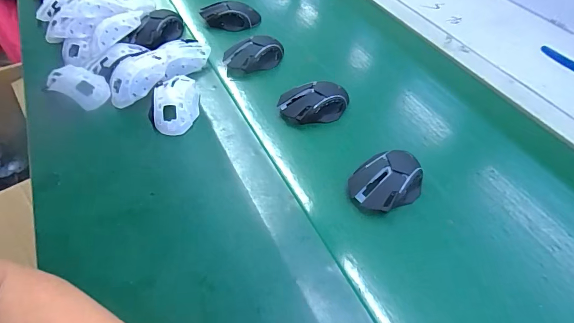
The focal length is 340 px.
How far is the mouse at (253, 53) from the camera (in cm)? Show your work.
Endpoints: (222, 61), (283, 48)
Actual size: about 11.0 cm
Size in pixels = sqrt((283 - 222)^2 + (61 - 48)^2) = 62 px
Depth = focal length * actual size / size in pixels = 340 * 11.0 / 62 = 60.3 cm
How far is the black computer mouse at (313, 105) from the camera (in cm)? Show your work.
Endpoints: (276, 105), (349, 100)
Actual size: about 11.3 cm
Size in pixels = sqrt((349 - 276)^2 + (105 - 100)^2) = 73 px
Depth = focal length * actual size / size in pixels = 340 * 11.3 / 73 = 52.6 cm
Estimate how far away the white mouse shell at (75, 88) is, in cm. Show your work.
Endpoints: (51, 71), (107, 100)
Actual size: about 9.9 cm
Size in pixels = sqrt((107 - 51)^2 + (100 - 71)^2) = 63 px
Depth = focal length * actual size / size in pixels = 340 * 9.9 / 63 = 53.4 cm
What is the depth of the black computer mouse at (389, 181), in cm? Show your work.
Endpoints: (347, 181), (422, 181)
Actual size: about 9.7 cm
Size in pixels = 422 - 347 = 75 px
Depth = focal length * actual size / size in pixels = 340 * 9.7 / 75 = 44.0 cm
